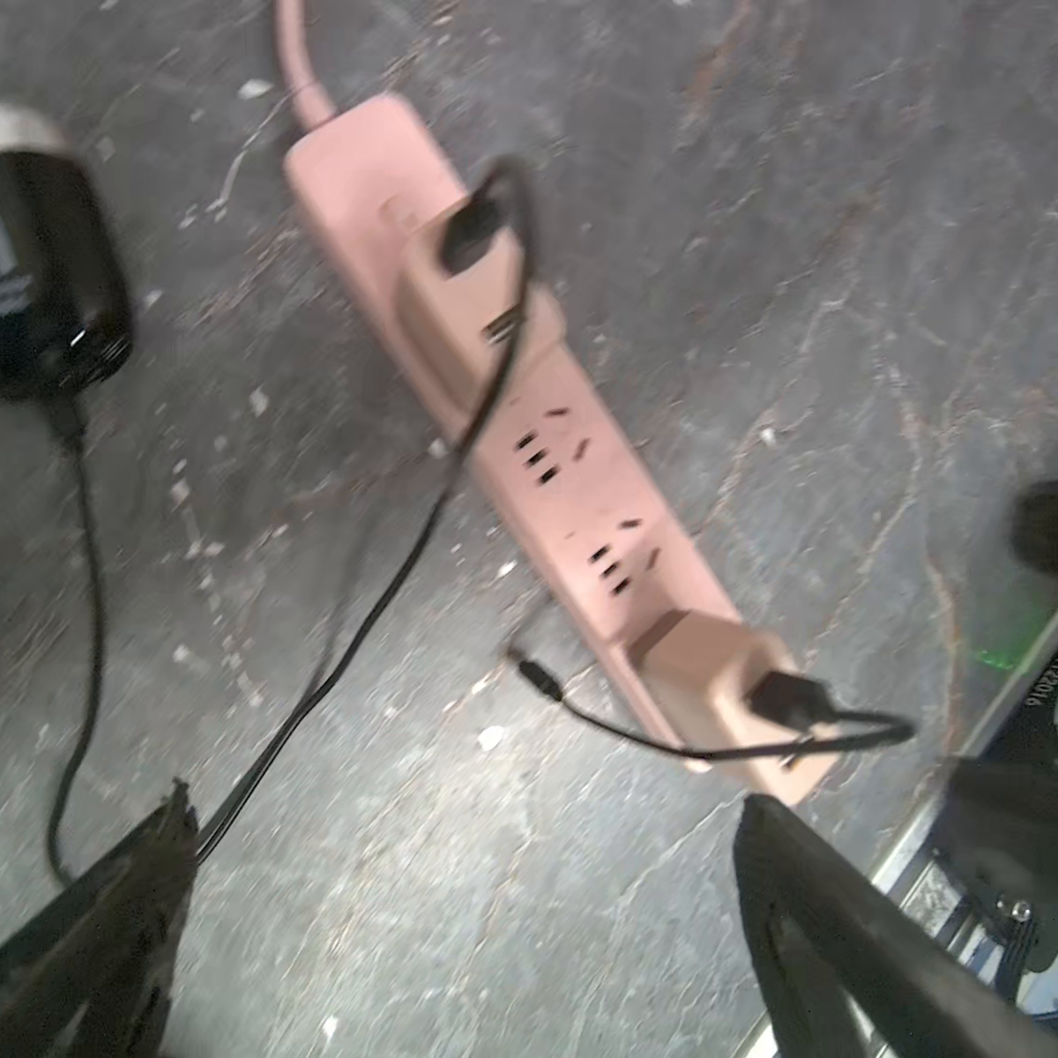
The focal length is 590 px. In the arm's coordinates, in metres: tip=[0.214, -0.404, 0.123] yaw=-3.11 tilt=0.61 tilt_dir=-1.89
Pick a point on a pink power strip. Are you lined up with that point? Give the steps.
Pink power strip: pixel (559, 472)
Spot straight below the gripper: (389, 699)
Error right in the image ≈ 0.050 m
Error up in the image ≈ 0.069 m
Image right, in the arm's axes = (cos(yaw), sin(yaw)) = (cos(-3.11), sin(-3.11)) = (-1.000, -0.032)
Image up, in the arm's axes = (-sin(yaw), cos(yaw)) = (0.032, -1.000)
Move = error right × image right + error up × image up = 0.050 × (-1.000, -0.032) + 0.069 × (0.032, -1.000) = (-0.048, -0.071) m
Goal = tip + move = (0.214, -0.404) + (-0.048, -0.071) = (0.166, -0.475) m
Distance to move = √((-0.048)² + (-0.071)²) = 0.086 m
Lined up (within 0.02 m)? 0.086 ≥ 0.02, so no
